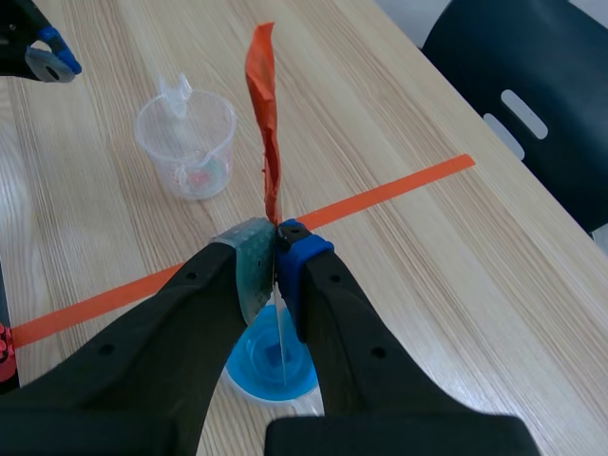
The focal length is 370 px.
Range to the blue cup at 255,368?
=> About 31.8 centimetres
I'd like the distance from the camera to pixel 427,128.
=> About 51.2 centimetres
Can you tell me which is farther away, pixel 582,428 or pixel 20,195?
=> Pixel 20,195
